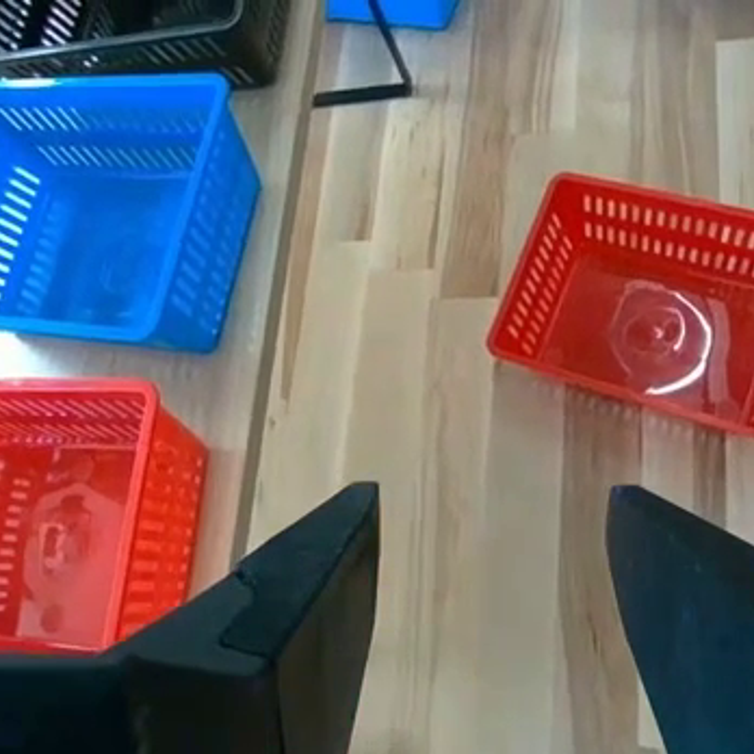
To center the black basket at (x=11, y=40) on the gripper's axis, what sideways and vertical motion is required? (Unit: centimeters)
left: 23.0 centimeters; up: 10.5 centimeters
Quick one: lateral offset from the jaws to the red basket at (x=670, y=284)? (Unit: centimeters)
right: 12.6 centimeters
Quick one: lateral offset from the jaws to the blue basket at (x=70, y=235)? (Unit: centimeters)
left: 20.2 centimeters
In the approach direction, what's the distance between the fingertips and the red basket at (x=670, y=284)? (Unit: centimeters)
roughly 32.4 centimeters
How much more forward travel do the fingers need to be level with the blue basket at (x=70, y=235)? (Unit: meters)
roughly 0.267 meters
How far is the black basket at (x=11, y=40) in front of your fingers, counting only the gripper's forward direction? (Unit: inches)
roughly 11.6 inches
